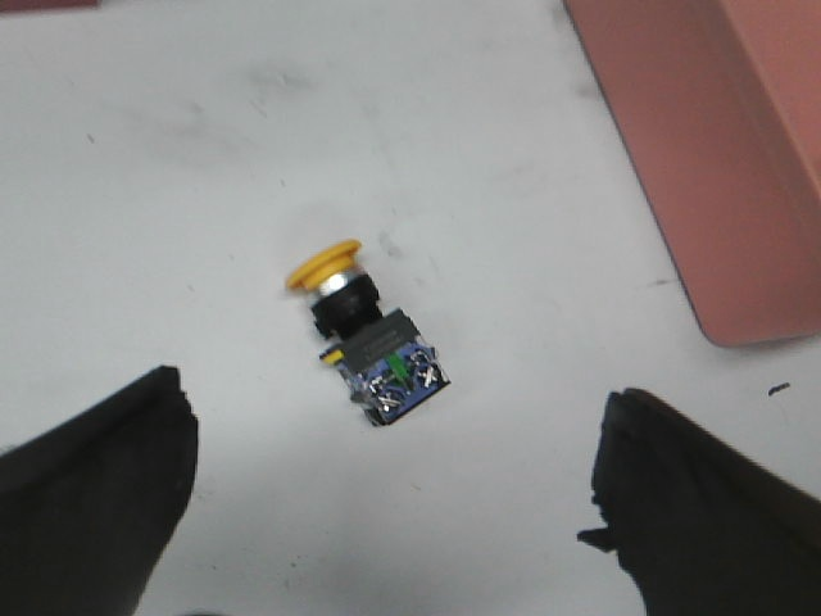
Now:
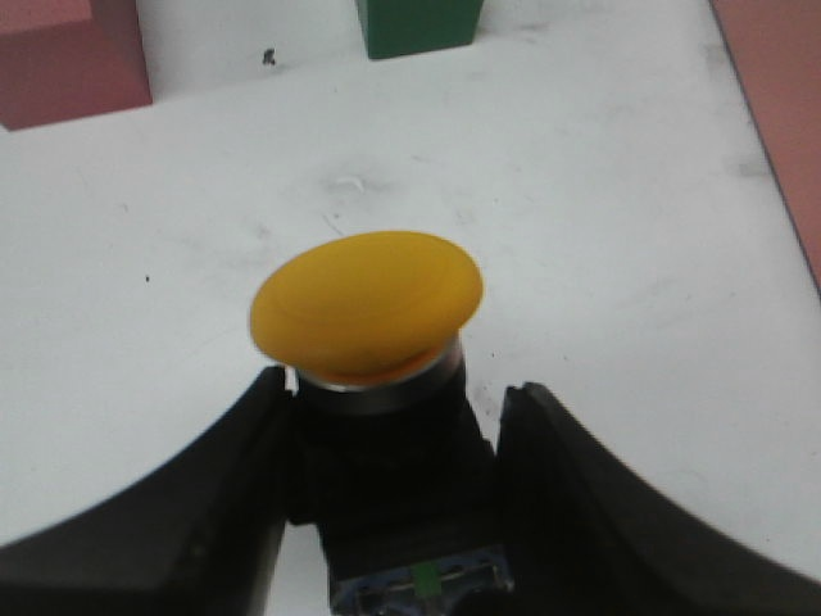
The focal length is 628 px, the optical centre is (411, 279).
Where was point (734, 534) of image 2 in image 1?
[583, 350]
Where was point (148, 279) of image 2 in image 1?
[92, 139]
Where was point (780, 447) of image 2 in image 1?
[614, 288]
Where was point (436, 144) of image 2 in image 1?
[346, 54]
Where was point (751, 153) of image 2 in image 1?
[586, 81]
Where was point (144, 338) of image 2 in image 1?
[87, 187]
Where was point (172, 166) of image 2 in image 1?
[115, 51]
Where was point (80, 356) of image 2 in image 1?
[25, 199]
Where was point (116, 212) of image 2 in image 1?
[61, 84]
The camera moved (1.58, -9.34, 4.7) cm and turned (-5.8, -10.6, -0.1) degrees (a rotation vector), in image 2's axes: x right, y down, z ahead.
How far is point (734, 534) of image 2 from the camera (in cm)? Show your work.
In image 1: (583, 350)
Lens distortion: small
With the camera's turn undone = (583, 350) rotated by (5.8, 10.6, 0.1) degrees = (715, 289)
Shift in y = 289 - 534 = -245 px
Pixels from centre = 289 - 279 = 10 px
Depth = (focal length × move down - pixels from centre × move ahead) / shift = (628 × (-9.34) - 10 × 4.7) / (-245) = (-5865.52 - 47) / (-245) = -5912.52 / (-245) = 24.1 cm
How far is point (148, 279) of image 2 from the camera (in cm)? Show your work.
In image 1: (92, 139)
Lens distortion: small
With the camera's turn undone = (92, 139) rotated by (5.8, 10.6, 0.1) degrees = (221, 83)
Shift in y = 83 - 279 = -196 px
Pixels from centre = 83 - 279 = -196 px
Depth = (focal length × move down - pixels from centre × move ahead) / shift = (628 × (-9.34) - (-196) × 4.7) / (-196) = (-5865.52 - (-921.2)) / (-196) = -4944.32 / (-196) = 25.2 cm
